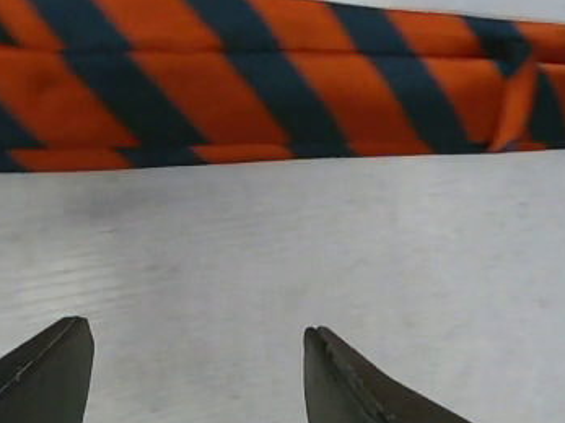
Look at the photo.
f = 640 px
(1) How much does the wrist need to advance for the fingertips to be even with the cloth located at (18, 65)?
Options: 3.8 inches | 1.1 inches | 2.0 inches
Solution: 3.8 inches
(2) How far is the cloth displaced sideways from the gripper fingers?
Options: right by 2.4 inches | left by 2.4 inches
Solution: left by 2.4 inches
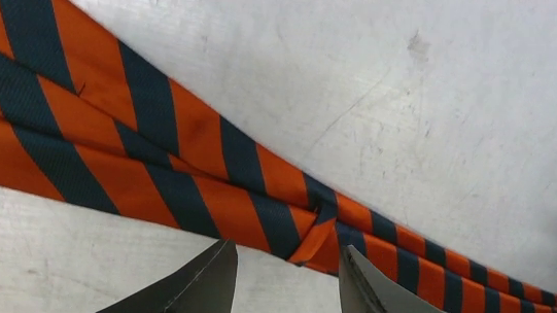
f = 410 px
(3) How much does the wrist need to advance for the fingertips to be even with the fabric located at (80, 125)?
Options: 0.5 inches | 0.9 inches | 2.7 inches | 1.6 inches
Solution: 2.7 inches
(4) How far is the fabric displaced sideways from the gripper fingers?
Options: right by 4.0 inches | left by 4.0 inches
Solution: left by 4.0 inches
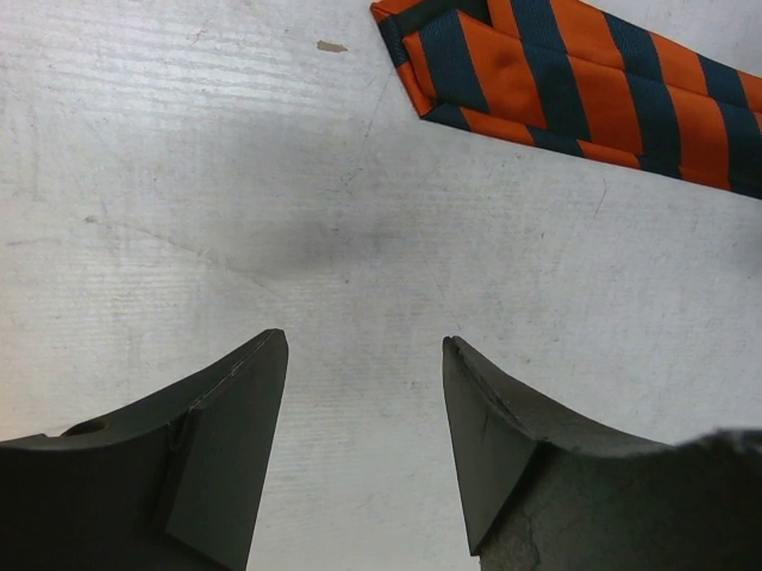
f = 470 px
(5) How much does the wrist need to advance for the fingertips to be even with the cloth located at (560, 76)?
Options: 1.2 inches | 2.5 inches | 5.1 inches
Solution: 5.1 inches
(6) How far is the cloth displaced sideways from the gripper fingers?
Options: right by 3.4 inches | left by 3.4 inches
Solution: right by 3.4 inches
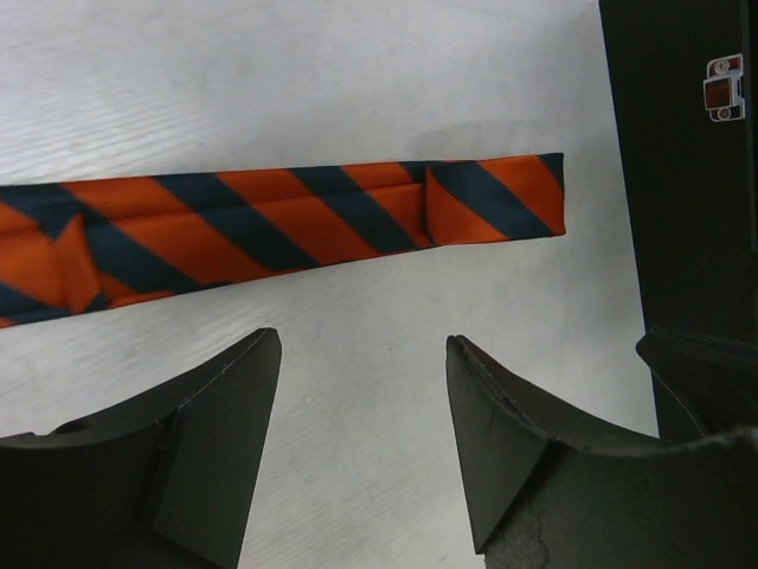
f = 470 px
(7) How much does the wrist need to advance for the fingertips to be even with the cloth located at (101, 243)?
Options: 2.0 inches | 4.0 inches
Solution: 2.0 inches
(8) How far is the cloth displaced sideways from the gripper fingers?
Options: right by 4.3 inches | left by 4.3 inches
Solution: left by 4.3 inches
